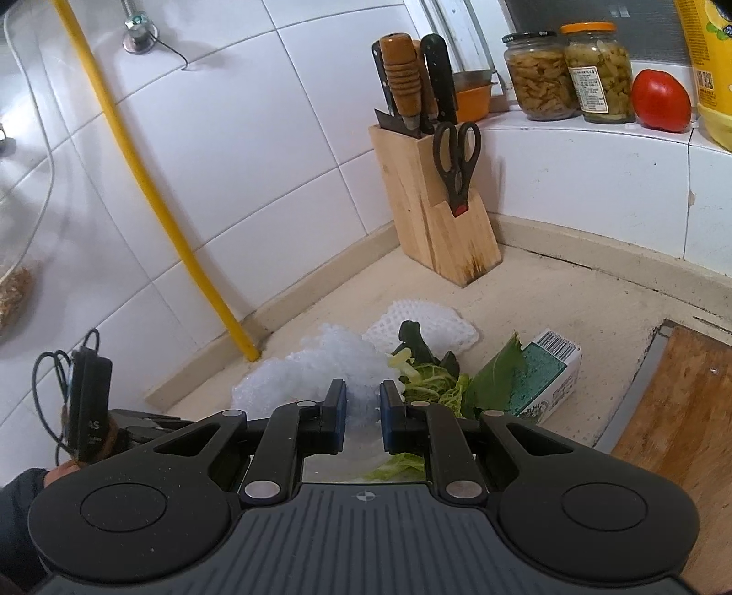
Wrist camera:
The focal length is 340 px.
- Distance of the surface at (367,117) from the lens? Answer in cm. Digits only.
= 48.9
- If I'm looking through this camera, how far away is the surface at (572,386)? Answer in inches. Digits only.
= 9.4
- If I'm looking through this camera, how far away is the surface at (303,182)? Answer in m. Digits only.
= 0.479
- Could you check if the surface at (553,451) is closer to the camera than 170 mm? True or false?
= True.
